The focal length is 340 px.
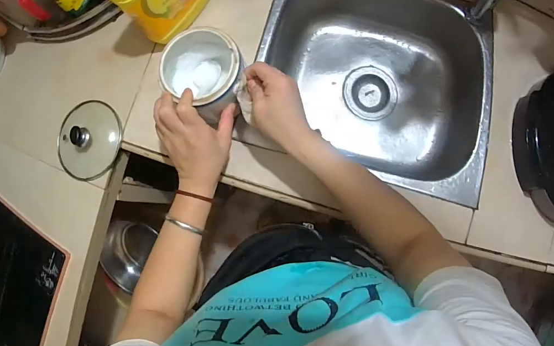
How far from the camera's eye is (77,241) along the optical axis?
1.720 ft

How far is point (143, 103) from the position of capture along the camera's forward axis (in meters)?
0.552

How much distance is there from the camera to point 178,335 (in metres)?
0.293

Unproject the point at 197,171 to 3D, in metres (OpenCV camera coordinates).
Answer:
(-0.102, -0.001, 0.430)

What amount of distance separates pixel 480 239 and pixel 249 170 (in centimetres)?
39.1

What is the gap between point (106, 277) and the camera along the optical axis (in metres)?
1.057

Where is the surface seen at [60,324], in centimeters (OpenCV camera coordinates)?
(-39.8, 31.0, 51.1)

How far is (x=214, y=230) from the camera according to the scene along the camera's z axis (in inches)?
57.41

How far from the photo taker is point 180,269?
0.415 meters

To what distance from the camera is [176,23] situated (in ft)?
1.638

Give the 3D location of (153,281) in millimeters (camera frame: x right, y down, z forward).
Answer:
(-152, 143, 398)

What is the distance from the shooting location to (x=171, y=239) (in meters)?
0.423

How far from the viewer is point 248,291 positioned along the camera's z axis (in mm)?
360
